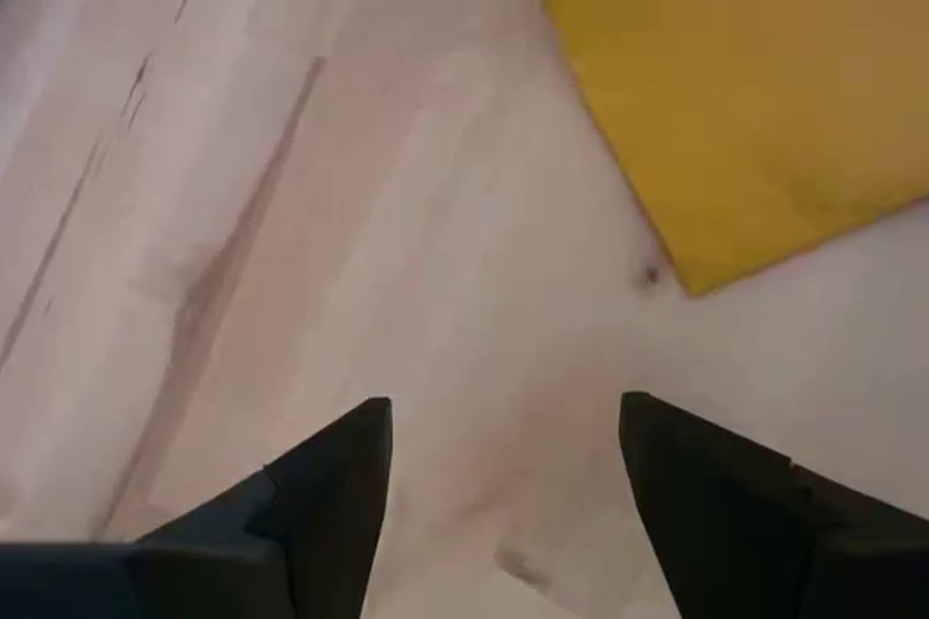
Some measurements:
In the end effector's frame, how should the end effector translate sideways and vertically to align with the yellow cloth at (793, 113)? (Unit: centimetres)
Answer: Right by 8.4 cm / up by 5.6 cm
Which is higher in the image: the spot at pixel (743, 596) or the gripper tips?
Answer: The gripper tips
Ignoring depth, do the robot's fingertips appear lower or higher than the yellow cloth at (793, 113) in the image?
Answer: Lower
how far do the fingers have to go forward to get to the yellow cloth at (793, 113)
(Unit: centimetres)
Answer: 7.2 cm
